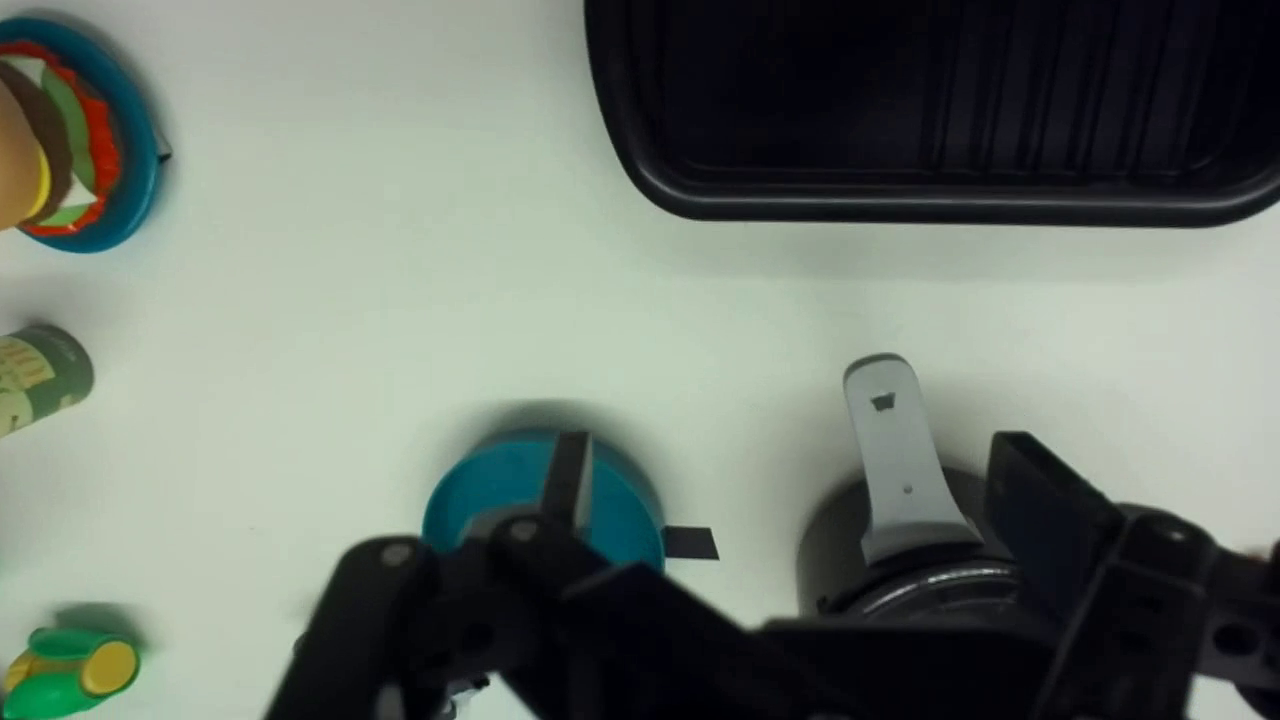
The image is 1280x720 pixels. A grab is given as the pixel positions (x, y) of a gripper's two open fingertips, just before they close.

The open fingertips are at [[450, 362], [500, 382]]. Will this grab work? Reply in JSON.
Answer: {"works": false, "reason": "misses"}

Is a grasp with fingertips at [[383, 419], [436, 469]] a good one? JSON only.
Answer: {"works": false, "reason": "finger_hits_object"}

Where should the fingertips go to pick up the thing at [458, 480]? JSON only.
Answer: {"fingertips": [[444, 439], [499, 487]]}

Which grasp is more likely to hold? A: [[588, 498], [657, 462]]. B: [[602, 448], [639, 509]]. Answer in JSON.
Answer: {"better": "A", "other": "finger_hits_object"}

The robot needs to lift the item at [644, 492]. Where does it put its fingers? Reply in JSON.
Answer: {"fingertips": [[560, 476], [710, 504]]}

